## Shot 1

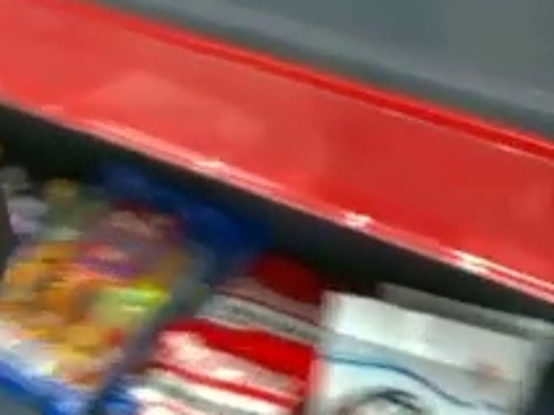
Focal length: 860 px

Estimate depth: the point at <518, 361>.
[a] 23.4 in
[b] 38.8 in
[a] 23.4 in

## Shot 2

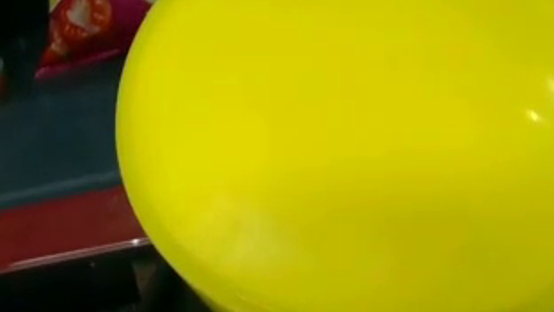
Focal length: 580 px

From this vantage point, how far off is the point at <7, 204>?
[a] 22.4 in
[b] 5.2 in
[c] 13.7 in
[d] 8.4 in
[c] 13.7 in

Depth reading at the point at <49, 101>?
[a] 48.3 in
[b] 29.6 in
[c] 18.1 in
[c] 18.1 in

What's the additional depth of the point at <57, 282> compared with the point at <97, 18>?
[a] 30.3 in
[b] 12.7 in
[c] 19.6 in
[b] 12.7 in

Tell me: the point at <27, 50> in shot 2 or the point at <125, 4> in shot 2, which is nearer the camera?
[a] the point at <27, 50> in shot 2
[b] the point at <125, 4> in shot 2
[b] the point at <125, 4> in shot 2

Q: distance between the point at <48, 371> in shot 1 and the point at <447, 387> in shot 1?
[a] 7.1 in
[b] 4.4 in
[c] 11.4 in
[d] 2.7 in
[c] 11.4 in

